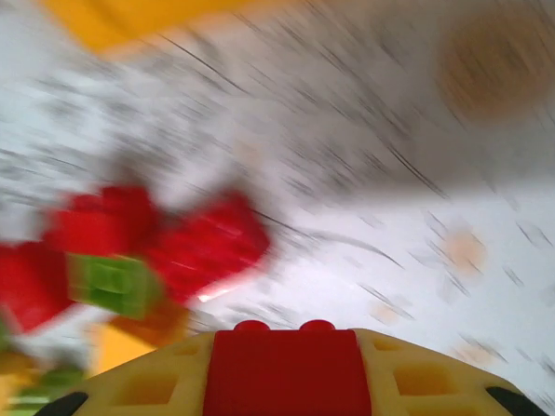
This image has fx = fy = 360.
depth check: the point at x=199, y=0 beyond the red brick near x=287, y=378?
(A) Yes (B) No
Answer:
(A)
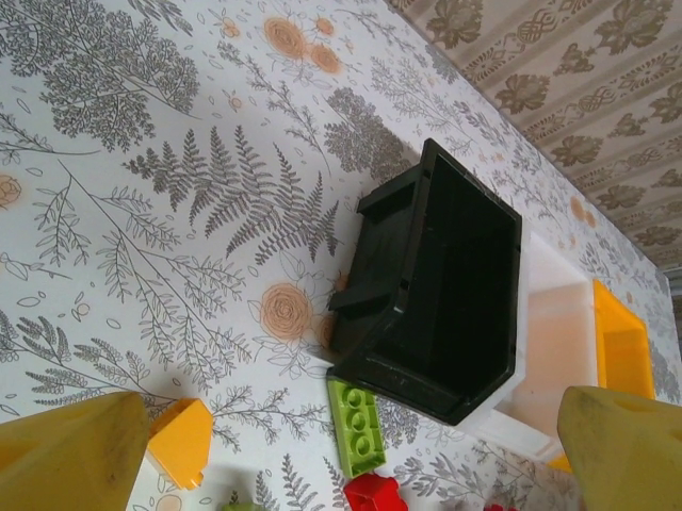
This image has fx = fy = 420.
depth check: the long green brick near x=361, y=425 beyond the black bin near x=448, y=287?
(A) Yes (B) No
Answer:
(B)
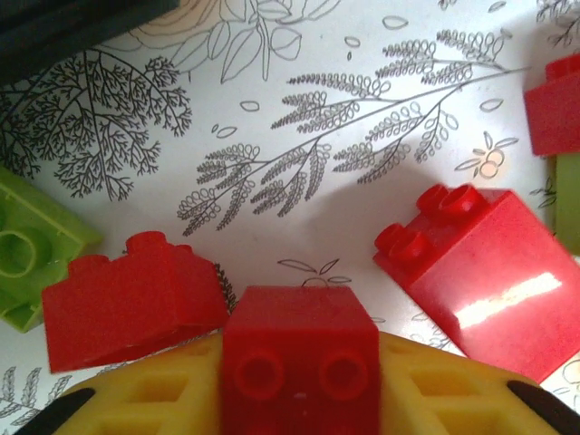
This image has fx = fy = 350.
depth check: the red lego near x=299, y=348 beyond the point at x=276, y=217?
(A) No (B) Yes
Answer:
(A)
